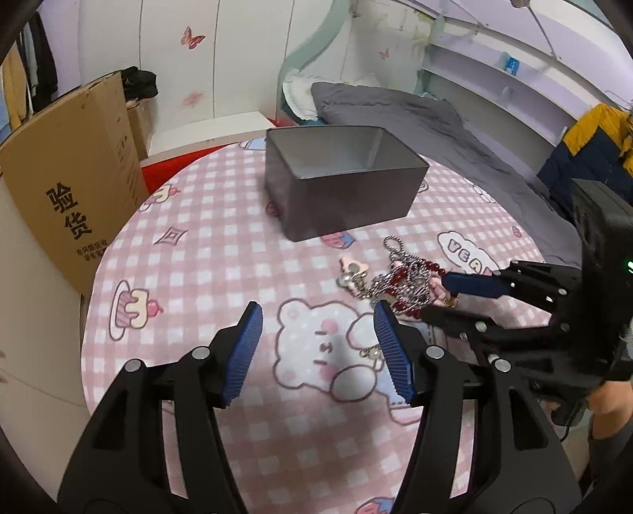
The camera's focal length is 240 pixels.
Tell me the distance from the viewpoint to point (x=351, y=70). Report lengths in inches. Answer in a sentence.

Point (x=351, y=70) lies at roughly 50.4 inches from the camera.

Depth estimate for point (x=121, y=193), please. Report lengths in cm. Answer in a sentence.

The estimated depth of point (x=121, y=193) from the camera is 54.1 centimeters.

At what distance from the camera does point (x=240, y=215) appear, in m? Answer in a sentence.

Point (x=240, y=215) is at a depth of 0.226 meters.

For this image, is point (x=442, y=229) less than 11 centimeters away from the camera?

No.

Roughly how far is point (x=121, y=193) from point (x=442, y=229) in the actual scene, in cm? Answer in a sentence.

Point (x=121, y=193) and point (x=442, y=229) sit about 79.1 centimeters from each other.

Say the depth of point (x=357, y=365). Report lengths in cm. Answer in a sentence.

The camera is separated from point (x=357, y=365) by 14.9 centimeters.

